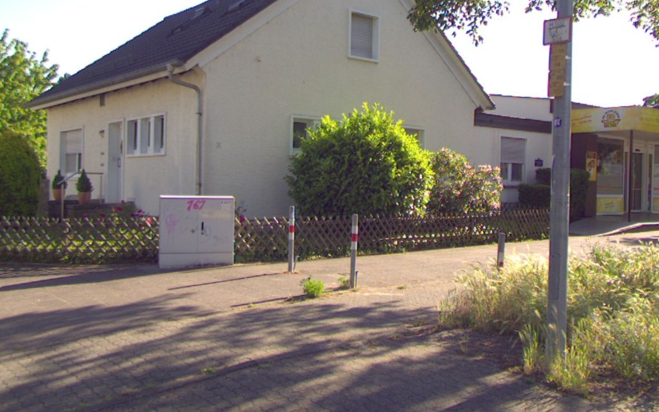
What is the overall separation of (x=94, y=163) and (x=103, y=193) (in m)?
1.10

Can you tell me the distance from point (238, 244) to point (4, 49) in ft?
69.8

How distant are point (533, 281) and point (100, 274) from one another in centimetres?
577

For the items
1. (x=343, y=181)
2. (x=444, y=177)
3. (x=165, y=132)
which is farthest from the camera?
(x=444, y=177)

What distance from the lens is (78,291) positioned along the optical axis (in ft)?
26.7

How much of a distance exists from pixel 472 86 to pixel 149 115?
28.9ft

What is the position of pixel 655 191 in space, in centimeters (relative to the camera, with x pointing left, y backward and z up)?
(-1203, -2449, 53)

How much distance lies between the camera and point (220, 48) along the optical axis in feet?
43.3

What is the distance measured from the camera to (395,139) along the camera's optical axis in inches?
522

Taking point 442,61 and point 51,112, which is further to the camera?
point 51,112

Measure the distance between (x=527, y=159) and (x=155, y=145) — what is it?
11.5 m

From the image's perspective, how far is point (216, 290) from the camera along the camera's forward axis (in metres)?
8.11

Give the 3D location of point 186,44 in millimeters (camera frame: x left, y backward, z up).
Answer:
(2961, -13508, 3214)

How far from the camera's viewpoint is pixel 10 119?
2551cm

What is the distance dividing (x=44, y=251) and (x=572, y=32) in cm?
839

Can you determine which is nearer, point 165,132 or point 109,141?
point 165,132

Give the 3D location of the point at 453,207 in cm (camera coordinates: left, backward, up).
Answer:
(-283, -1513, -3)

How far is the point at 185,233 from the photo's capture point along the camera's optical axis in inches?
394

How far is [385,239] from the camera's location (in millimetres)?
12442

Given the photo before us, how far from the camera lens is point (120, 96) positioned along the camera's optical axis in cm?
1655

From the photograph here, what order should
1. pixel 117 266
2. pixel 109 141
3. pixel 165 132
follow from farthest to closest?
pixel 109 141
pixel 165 132
pixel 117 266

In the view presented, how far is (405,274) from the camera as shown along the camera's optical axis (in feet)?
31.8

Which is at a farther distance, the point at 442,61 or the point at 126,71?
the point at 442,61
